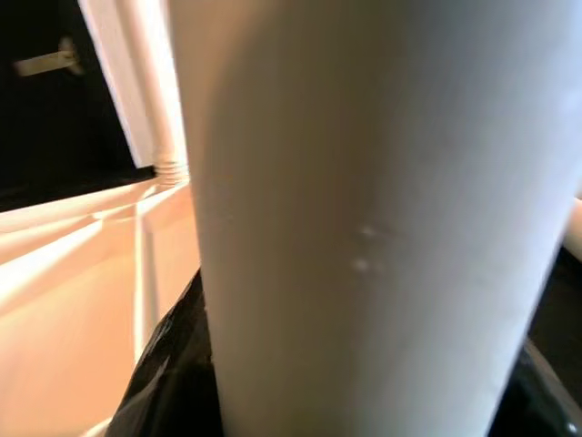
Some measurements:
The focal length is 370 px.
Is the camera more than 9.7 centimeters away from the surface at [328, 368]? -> no
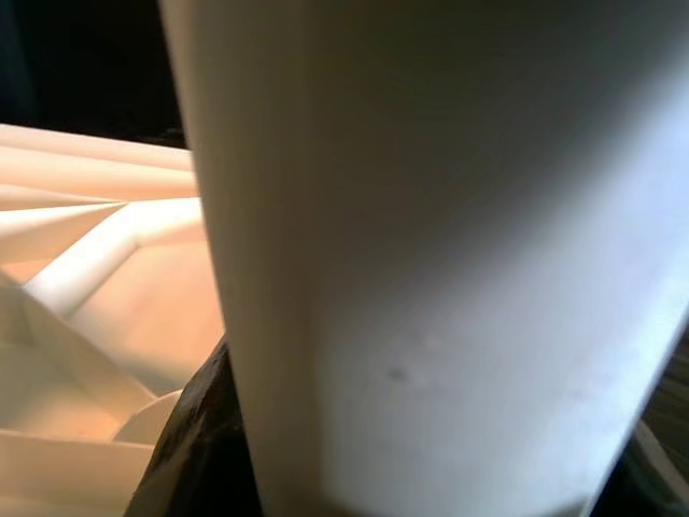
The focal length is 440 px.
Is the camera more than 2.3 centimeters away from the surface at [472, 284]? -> yes
